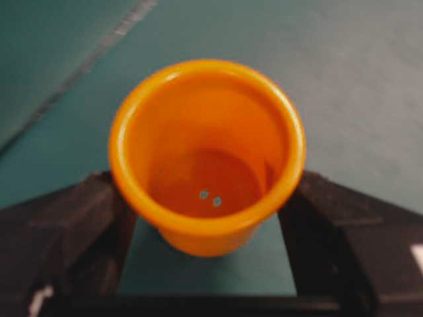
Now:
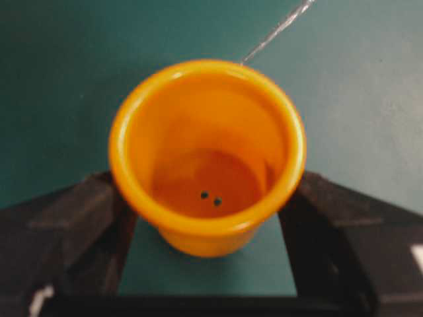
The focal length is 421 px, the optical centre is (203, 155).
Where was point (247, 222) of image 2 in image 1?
moved
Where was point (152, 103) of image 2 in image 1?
moved
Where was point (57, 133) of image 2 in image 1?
out of view
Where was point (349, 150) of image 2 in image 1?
hidden
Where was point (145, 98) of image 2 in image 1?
moved
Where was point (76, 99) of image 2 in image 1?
out of view
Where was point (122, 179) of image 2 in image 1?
moved
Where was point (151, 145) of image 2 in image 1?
moved
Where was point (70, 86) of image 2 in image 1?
out of view
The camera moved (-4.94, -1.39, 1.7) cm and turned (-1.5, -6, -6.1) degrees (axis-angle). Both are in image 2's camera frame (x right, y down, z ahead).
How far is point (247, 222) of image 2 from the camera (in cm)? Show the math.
Same point in image 1: it moved, so can't triangulate
Depth by eye ≈ 10.6 cm
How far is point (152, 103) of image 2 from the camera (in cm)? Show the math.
Same point in image 1: it moved, so can't triangulate
Depth by eye ≈ 13.0 cm
